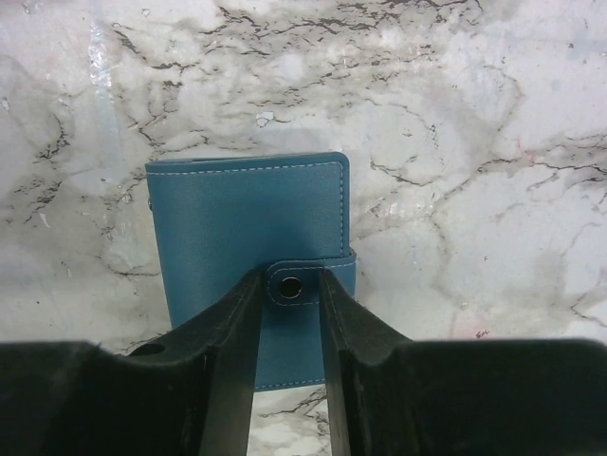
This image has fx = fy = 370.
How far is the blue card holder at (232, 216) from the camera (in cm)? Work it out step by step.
True span ~ 7.8 cm
Edge pixels: (163, 278), (355, 264)
Apparent span = sqrt((355 - 163)**2 + (278 - 264)**2) = 193 px
Depth = focal length * true span / apparent span = 370 * 7.8 / 193 = 15.0 cm
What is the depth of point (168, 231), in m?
0.142
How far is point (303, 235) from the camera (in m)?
0.147
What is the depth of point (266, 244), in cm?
14.7
